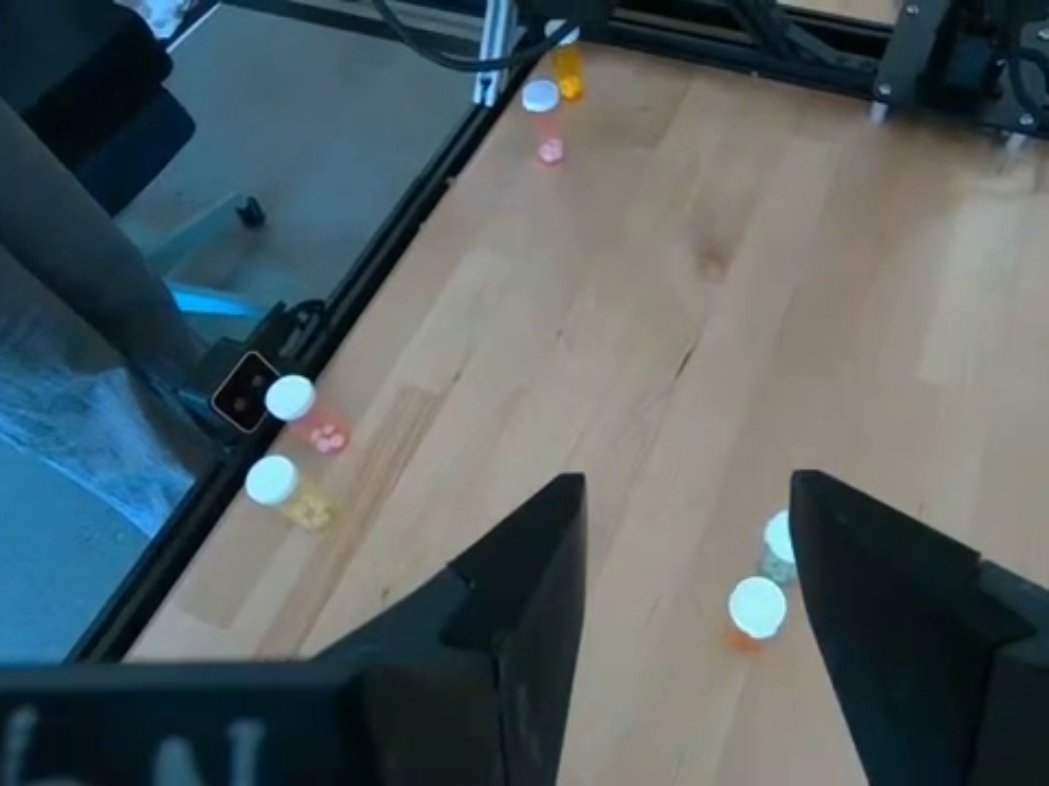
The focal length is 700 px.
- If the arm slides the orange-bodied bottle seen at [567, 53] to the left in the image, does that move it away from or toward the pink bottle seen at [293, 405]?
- toward
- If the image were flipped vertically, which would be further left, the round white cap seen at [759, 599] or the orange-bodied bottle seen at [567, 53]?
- the orange-bodied bottle
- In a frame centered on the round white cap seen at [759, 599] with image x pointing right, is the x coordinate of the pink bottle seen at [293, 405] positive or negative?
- negative
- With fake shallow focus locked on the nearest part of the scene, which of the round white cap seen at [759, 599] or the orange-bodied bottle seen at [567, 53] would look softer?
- the orange-bodied bottle
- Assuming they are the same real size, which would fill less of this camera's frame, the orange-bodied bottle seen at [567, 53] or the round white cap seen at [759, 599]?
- the orange-bodied bottle
